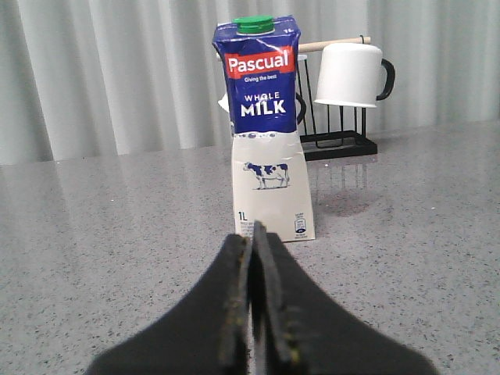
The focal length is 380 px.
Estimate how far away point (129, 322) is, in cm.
27.3
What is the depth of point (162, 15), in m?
0.71
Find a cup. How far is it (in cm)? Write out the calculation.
Location: (349, 70)
Edge pixels: (353, 105), (358, 44)
Size in the image = √((358 − 353)² + (105 − 44)²) = 61 px
Real size ≈ 8.6 cm
Distance = focal length × real size / size in the image = 380 × 8.6 / 61 = 53.6 cm
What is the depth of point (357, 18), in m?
0.73
